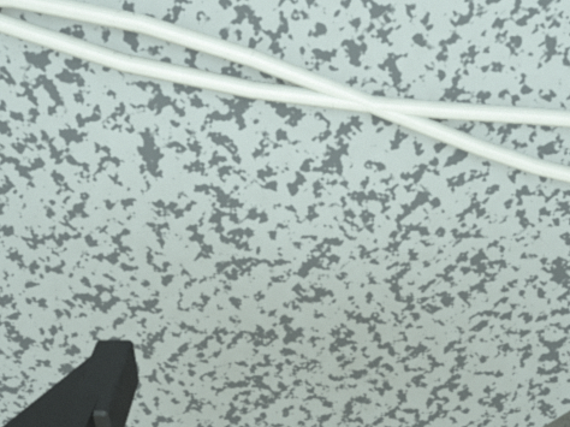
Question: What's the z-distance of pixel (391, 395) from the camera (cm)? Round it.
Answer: Maybe 26 cm.

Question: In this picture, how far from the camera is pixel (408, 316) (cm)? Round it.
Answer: Roughly 24 cm from the viewpoint.

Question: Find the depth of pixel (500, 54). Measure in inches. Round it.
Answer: I'd estimate 8 in.

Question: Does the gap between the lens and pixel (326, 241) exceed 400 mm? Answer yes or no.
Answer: no

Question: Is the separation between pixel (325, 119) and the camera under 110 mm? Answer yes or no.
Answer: no

